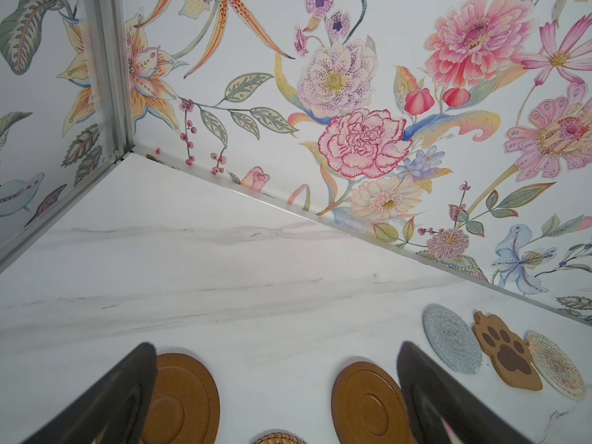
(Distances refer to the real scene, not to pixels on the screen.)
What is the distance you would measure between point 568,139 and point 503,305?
1.064ft

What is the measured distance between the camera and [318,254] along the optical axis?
466 millimetres

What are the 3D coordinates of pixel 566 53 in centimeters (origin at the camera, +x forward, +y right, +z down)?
(36.2, 36.3, -21.3)

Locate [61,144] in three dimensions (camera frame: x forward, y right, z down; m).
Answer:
(0.360, -0.369, -0.114)

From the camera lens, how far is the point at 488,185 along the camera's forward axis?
501 millimetres

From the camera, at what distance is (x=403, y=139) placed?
1.488 feet

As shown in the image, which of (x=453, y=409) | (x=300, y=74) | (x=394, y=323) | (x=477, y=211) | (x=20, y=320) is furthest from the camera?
(x=477, y=211)

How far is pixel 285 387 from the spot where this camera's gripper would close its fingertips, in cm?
25.3

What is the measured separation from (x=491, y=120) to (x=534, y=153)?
10.4 cm

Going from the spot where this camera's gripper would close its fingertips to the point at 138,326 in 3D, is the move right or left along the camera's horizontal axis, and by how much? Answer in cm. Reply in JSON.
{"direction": "left", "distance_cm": 17.8}

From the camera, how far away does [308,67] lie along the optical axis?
38.9 cm

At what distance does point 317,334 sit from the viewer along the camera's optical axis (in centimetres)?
36.6

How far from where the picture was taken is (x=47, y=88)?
30.8 centimetres

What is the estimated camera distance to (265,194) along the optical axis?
540mm

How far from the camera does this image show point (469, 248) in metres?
0.604

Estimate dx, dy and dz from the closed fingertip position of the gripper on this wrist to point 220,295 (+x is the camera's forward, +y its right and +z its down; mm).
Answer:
(250, -98, 48)

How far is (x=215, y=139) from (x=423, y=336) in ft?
1.627

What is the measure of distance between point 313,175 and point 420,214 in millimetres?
243

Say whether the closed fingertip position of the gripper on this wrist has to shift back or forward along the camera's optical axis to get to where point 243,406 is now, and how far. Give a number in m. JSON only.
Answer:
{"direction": "forward", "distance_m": 0.183}

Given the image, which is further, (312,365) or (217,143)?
(217,143)

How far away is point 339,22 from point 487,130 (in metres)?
0.294

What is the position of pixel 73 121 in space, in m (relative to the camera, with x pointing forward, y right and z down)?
(0.367, -0.357, -0.150)

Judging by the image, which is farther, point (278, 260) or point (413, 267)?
point (413, 267)

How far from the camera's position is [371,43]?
0.365 metres

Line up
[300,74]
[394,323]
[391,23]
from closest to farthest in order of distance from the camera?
[391,23] → [300,74] → [394,323]

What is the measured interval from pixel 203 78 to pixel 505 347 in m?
0.696
